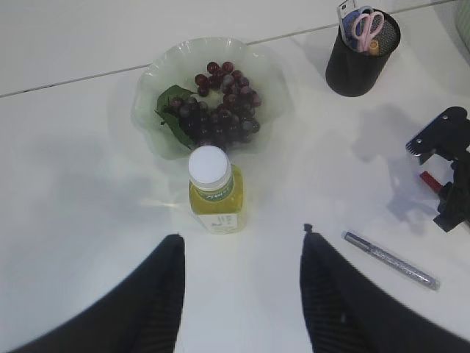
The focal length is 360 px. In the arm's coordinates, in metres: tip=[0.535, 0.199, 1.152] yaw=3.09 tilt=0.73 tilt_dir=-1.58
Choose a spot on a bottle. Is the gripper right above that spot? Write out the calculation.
Bottle: at (216, 180)
Where the gripper would land: (248, 293)
Offset right in the picture ~ -0.028 m
Offset up in the picture ~ 0.091 m
Picture right, in the arm's axes = (cos(yaw), sin(yaw)) = (cos(3.09), sin(3.09)) = (-0.999, 0.052)
Picture up, in the arm's axes = (-sin(yaw), cos(yaw)) = (-0.052, -0.999)
Move = offset right * picture right + offset up * picture up = -0.028 * (-0.999, 0.052) + 0.091 * (-0.052, -0.999) = (0.023, -0.092) m
Target = tip + move = (0.535, 0.199) + (0.023, -0.092) = (0.558, 0.107) m
Length of the move = sqrt(0.023**2 + (-0.092)**2) = 0.095 m
Lined up (within 0.02 m)? 0.095 >= 0.02, so no
